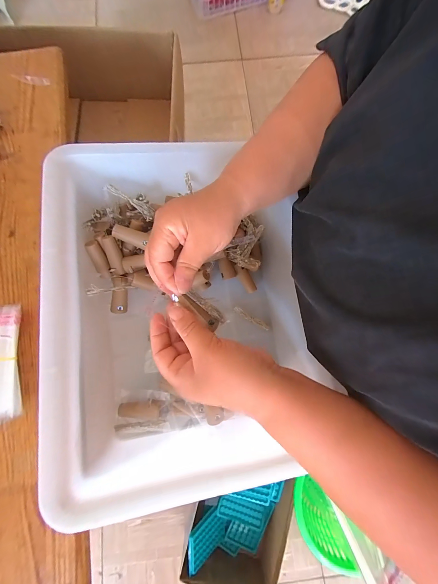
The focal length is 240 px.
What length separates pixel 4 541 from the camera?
0.218m

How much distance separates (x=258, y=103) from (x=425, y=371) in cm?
114.9

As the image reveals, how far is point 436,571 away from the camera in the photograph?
15.7 cm

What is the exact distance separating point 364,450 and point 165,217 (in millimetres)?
240

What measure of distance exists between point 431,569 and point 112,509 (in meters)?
0.232

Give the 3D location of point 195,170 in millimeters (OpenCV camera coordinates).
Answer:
(-30, -160, 315)

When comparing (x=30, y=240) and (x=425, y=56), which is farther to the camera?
(x=30, y=240)

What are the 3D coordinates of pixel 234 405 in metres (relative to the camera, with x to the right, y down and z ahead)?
(0.013, 0.091, 0.193)

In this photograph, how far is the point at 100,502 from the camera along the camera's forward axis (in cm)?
20.3

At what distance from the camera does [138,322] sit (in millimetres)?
348

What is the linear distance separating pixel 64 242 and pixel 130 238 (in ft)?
0.235

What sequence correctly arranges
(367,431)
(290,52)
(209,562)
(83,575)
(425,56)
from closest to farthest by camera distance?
(425,56) < (367,431) < (83,575) < (209,562) < (290,52)

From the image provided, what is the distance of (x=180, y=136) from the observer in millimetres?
456

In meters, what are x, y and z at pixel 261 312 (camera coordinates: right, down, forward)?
(0.065, 0.032, 0.367)

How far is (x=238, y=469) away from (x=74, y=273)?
25.4cm

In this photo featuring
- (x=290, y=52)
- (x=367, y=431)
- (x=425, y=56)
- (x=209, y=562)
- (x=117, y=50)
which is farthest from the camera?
(x=290, y=52)

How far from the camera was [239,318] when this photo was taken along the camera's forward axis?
365 millimetres

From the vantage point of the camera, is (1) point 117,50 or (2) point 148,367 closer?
(2) point 148,367

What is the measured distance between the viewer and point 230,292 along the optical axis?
1.209 ft

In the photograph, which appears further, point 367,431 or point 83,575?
point 83,575

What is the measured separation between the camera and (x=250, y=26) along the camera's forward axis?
1.019 metres

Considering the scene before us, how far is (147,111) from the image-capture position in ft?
1.983

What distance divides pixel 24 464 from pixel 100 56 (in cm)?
69.6
